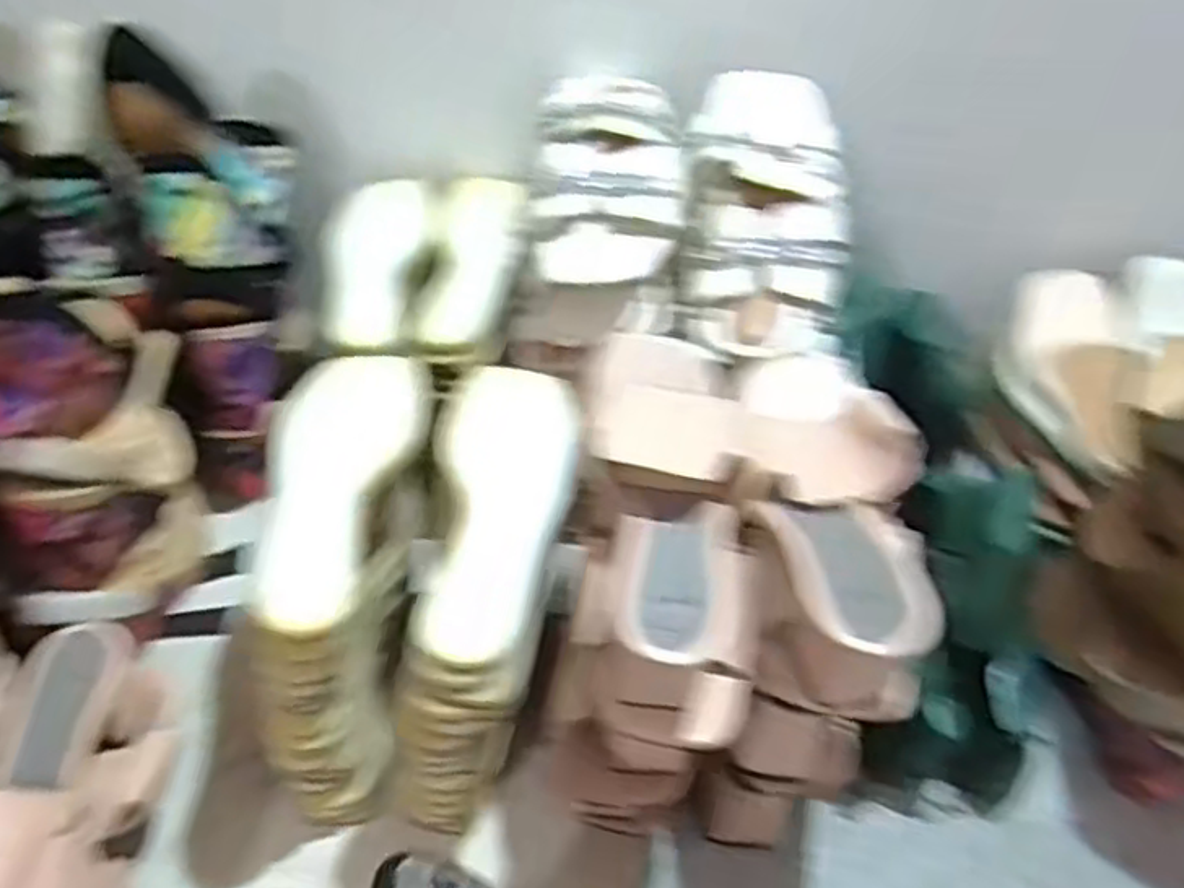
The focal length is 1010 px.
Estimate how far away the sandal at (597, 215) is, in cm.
77.0
